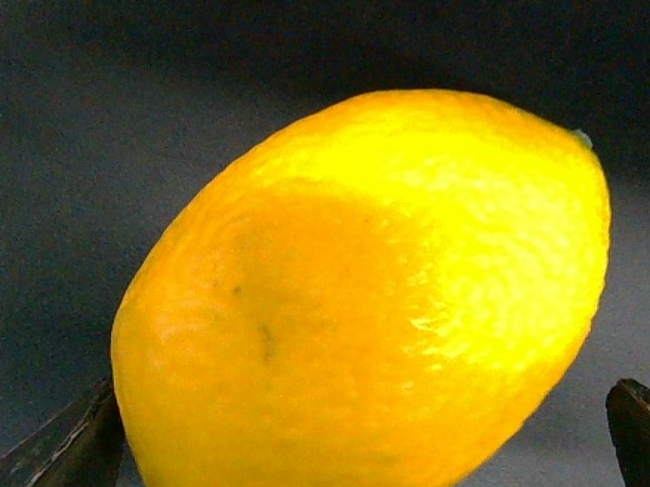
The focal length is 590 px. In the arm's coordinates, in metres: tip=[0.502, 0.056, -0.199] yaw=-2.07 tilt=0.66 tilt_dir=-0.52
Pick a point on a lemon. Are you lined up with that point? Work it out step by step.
Lemon: at (359, 321)
Going straight down, the gripper lands at: (360, 399)
Error right in the image ≈ -0.003 m
Error up in the image ≈ 0.012 m
Image right, in the arm's axes = (cos(yaw), sin(yaw)) = (cos(-2.07), sin(-2.07)) = (-0.479, -0.878)
Image up, in the arm's axes = (-sin(yaw), cos(yaw)) = (0.878, -0.479)
Move = error right × image right + error up × image up = -0.003 × (-0.479, -0.878) + 0.012 × (0.878, -0.479) = (0.012, -0.003) m
New position = tip + move = (0.502, 0.056) + (0.012, -0.003) = (0.514, 0.053) m
Distance to move = √(0.012² + (-0.003)²) = 0.012 m
Lined up (within 0.02 m)? 0.012 < 0.02, so yes
